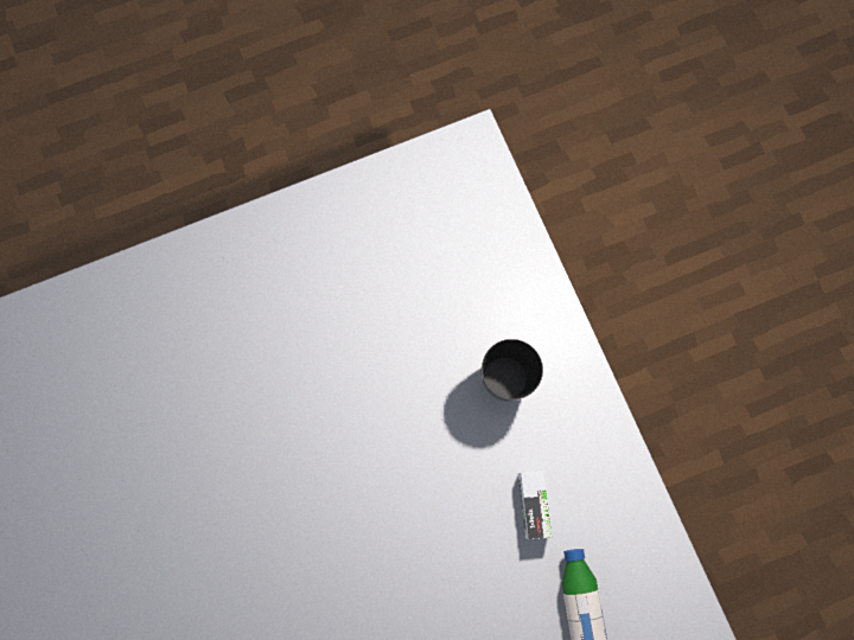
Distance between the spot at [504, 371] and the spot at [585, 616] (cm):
37.5 cm
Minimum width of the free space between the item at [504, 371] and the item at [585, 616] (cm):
23.2 cm
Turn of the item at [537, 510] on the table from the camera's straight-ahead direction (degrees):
5°
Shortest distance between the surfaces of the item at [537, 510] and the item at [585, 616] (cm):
2.8 cm
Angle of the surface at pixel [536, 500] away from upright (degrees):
90°
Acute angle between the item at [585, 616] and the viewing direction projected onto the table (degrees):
8°
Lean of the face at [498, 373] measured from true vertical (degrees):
90°
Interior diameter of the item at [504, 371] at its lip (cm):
8.6 cm
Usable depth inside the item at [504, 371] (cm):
10.8 cm
